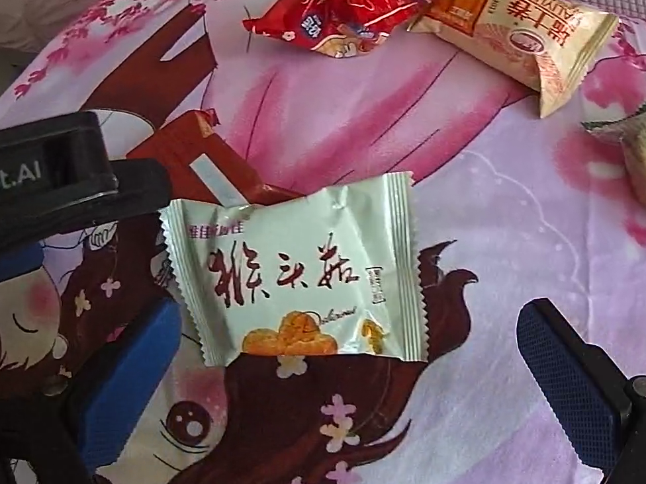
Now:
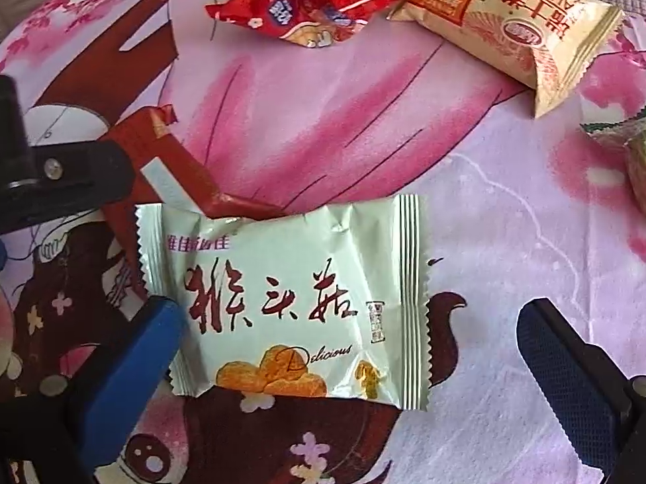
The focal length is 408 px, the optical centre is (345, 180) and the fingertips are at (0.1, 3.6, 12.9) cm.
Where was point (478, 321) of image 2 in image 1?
[488, 295]
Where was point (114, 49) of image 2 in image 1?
[155, 59]
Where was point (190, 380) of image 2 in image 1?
[219, 351]
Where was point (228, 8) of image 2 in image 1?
[263, 23]
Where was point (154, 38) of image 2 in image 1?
[193, 49]
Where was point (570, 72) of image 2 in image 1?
[571, 76]
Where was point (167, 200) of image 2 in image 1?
[212, 191]
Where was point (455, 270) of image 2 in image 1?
[467, 251]
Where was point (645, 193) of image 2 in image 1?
[641, 183]
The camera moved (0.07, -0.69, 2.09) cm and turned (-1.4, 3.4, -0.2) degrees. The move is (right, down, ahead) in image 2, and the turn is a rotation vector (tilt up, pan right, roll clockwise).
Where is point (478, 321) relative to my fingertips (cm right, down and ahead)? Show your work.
Match in image 1: (488, 295)
Lens distortion: too large to triangulate
Depth ≈ 12.1 cm
Right of the camera ≈ 4.3 cm
Down from the camera ≈ 4.6 cm
Offset = (right, down, depth) - fingertips = (4.3, 4.6, 12.1) - (0.1, 3.6, 12.9) = (4.2, 1.0, -0.8) cm
Is that point where the fingertips would close? maybe
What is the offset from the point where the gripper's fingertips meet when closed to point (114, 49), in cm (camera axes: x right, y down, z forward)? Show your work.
Match in image 1: (155, 59)
Lens distortion: too large to triangulate
Depth ≈ 20.6 cm
Right of the camera ≈ -13.8 cm
Down from the camera ≈ -7.9 cm
Offset = (right, down, depth) - fingertips = (-13.8, -7.9, 20.6) - (0.1, 3.6, 12.9) = (-13.9, -11.5, 7.7) cm
Is that point where the fingertips would close? no
